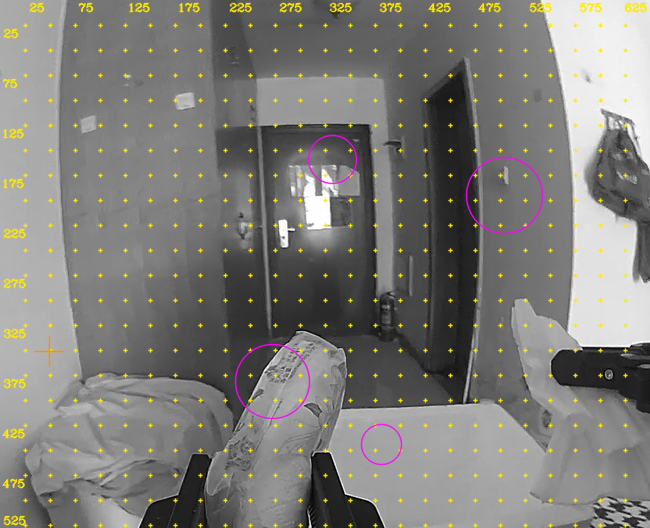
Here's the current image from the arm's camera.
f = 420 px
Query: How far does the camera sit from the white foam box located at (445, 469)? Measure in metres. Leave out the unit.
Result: 0.32
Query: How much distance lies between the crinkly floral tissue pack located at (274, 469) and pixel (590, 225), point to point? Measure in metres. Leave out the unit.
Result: 1.62
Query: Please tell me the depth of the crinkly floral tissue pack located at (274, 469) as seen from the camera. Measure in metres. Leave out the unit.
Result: 0.09
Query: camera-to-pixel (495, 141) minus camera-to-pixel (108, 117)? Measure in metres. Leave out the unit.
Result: 0.64
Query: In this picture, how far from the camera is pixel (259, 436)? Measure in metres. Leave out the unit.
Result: 0.10
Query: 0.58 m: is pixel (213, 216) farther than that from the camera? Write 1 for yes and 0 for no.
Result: 1
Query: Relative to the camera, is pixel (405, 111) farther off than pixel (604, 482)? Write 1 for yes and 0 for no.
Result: 1
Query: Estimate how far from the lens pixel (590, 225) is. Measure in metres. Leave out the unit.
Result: 1.34
